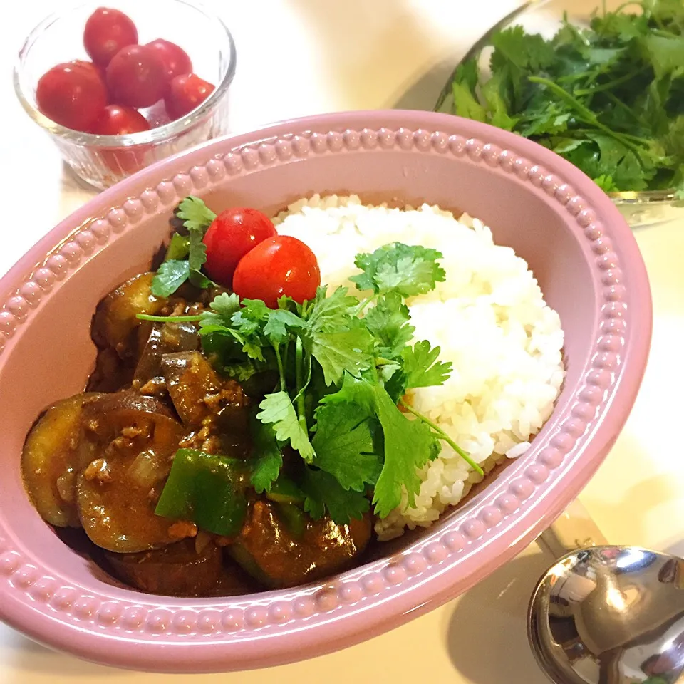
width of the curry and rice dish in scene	12.4 cm
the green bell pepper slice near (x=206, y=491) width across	2.5 cm
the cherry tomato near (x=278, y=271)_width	2.3 cm
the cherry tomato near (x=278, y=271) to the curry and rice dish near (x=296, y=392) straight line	4.2 cm
